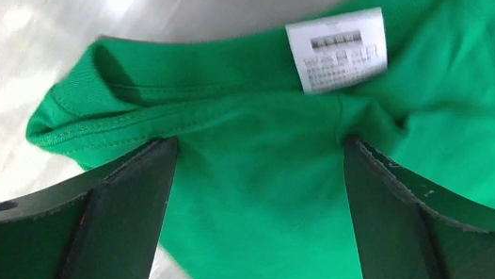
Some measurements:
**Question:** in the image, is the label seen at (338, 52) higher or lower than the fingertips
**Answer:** In the image, the label seen at (338, 52) appears higher than the fingertips.

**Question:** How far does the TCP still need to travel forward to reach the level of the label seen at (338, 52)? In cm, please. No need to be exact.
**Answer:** Estimated 1 cm.

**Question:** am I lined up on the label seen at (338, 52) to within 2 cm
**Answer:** No

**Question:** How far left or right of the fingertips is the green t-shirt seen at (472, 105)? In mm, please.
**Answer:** 83 mm to the right to line up with the green t-shirt seen at (472, 105).

